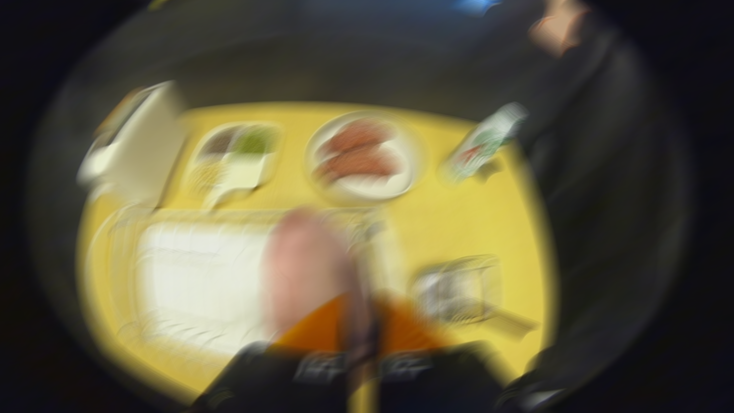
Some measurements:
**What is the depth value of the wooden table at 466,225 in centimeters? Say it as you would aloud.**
Thirty-eight centimetres

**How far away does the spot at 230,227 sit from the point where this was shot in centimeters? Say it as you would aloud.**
Twenty-nine centimetres

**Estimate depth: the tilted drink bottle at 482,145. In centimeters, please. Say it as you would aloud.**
Thirty-two centimetres

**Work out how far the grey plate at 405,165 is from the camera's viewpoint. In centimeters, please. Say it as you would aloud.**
Forty-one centimetres

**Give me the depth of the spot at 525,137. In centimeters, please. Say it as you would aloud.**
Fifty-nine centimetres

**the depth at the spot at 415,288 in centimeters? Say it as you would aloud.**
Thirty-one centimetres

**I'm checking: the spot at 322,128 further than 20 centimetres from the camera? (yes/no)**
Yes

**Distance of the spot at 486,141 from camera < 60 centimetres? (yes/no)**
Yes

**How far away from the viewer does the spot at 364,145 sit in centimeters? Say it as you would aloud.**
Forty centimetres

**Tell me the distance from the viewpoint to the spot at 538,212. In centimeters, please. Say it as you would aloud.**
Sixty-nine centimetres

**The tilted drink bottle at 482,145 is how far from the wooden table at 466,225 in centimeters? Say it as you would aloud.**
Seventeen centimetres

